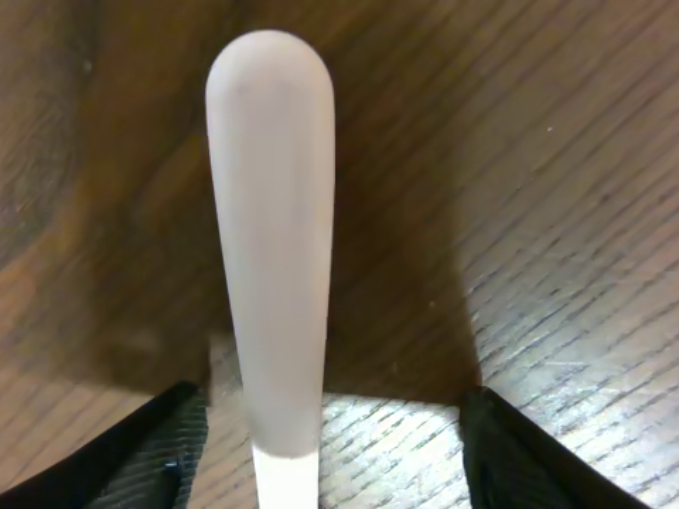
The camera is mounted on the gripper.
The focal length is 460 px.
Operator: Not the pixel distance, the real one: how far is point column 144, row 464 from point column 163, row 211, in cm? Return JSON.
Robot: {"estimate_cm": 5}
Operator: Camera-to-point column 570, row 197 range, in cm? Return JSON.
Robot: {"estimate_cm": 8}
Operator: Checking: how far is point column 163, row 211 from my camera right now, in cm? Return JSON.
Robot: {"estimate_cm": 9}
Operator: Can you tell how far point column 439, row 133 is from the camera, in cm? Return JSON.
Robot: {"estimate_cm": 8}
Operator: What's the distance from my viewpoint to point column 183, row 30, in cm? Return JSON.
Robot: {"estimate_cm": 8}
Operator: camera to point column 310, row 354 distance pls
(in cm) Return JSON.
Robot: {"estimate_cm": 9}
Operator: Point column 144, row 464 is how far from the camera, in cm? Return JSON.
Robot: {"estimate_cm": 7}
